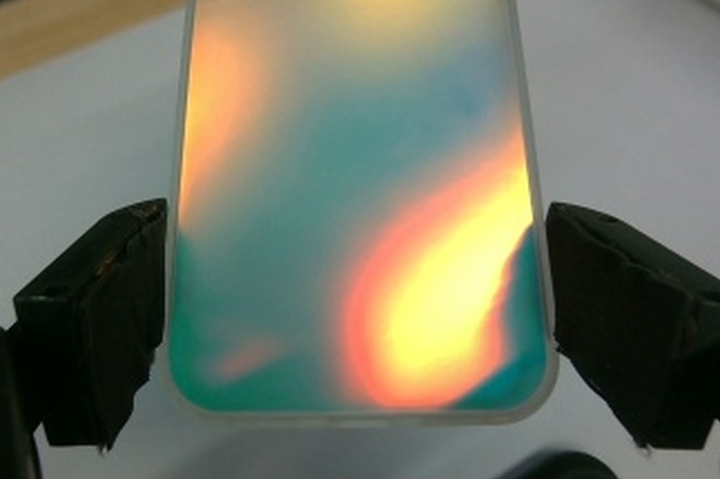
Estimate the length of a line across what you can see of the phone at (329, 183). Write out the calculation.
Physical size ≈ 6.4 cm
Edges: (179, 183), (536, 183)
Apparent size = 536 - 179 = 357 px
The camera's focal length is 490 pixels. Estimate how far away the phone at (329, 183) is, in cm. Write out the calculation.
Distance from the camera = focal length * physical size / apparent size = 490 * 6.4 / 357 = 8.8 cm
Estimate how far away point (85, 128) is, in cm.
23.0
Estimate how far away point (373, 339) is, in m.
0.080
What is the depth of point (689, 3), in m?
0.269
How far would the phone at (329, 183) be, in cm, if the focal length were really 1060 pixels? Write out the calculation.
Distance from the camera = focal length * physical size / apparent size = 1060 * 6.4 / 357 = 19.0 cm
